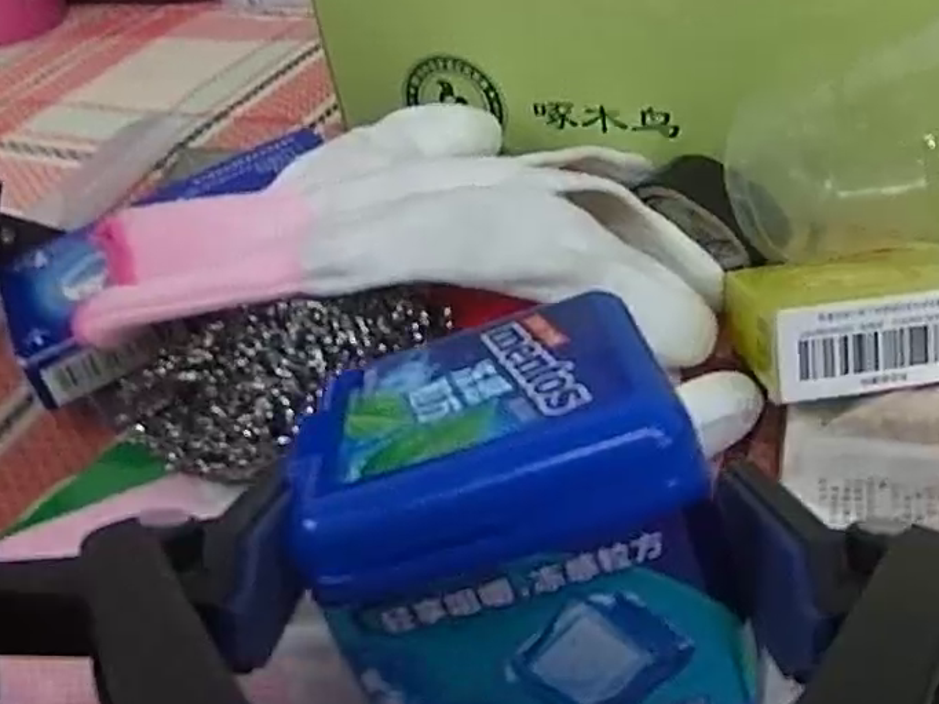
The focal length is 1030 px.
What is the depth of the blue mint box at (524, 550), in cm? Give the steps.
Actual size ≈ 4.6 cm
Edge pixels: (324, 605), (707, 501)
Apparent size = √((707 - 324)² + (605 - 501)²) = 397 px
Depth = focal length · actual size / apparent size = 1030 · 4.6 / 397 = 11.9 cm
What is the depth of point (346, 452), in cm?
12.4
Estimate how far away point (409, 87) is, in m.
0.33
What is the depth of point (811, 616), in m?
0.09
